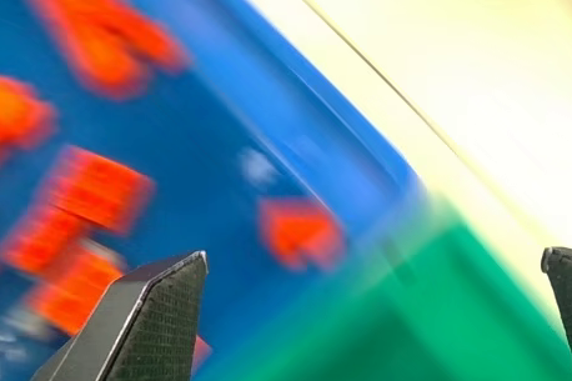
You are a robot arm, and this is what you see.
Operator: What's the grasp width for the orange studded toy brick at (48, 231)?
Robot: A grasp on the orange studded toy brick at (48, 231) requires a jaw opening of about 30 mm.
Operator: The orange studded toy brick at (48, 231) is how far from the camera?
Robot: The depth of the orange studded toy brick at (48, 231) is 215 mm.
